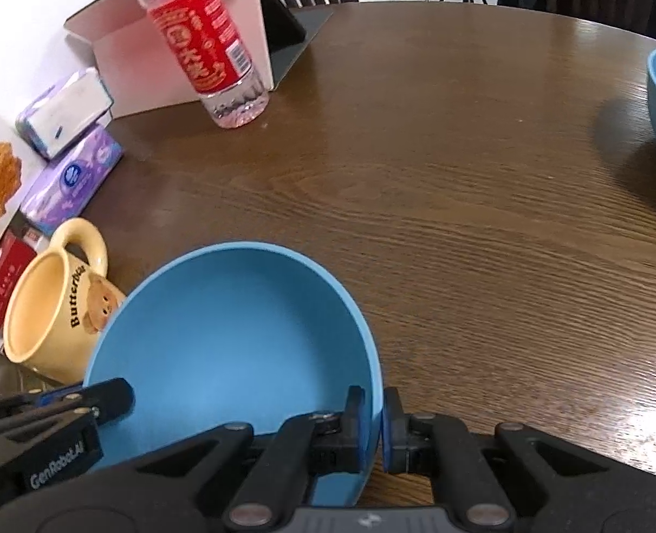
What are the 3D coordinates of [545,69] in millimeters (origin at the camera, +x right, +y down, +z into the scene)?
(208, -203, 324)

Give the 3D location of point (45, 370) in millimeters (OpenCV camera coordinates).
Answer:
(-218, 72, 245)

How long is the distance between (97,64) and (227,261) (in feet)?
1.75

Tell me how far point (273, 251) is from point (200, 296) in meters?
0.05

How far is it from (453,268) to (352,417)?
0.546 ft

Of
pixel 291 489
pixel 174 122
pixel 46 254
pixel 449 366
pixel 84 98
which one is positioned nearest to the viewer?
pixel 291 489

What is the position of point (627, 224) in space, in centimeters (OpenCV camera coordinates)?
(20.6, -3.5, 22.5)

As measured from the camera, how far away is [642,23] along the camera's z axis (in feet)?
2.18

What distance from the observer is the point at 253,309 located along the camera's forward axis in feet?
0.63

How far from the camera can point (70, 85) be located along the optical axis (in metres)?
0.34

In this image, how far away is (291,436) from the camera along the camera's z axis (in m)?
0.09

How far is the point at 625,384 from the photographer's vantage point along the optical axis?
0.18 meters

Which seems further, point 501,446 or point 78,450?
point 78,450

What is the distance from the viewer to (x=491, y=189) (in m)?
0.27

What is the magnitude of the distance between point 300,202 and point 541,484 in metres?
0.28

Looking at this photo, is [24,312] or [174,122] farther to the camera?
[174,122]

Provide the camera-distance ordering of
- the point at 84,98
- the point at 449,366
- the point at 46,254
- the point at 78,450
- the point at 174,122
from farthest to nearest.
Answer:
the point at 174,122, the point at 84,98, the point at 46,254, the point at 449,366, the point at 78,450

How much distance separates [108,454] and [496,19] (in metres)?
0.54

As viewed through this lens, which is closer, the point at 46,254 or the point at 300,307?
the point at 300,307

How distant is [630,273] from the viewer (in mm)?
208

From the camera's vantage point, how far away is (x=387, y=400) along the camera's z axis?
4.69 inches

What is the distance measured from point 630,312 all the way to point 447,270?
12.3cm

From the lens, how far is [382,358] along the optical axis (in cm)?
23.4
